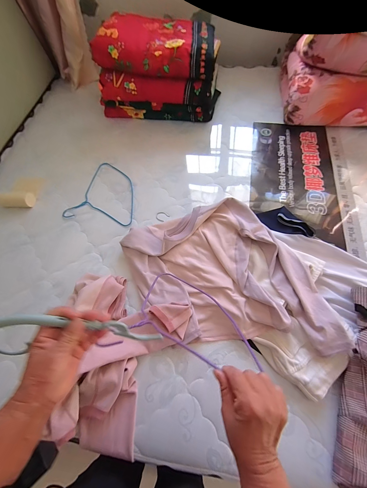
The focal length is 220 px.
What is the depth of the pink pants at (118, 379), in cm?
58.3
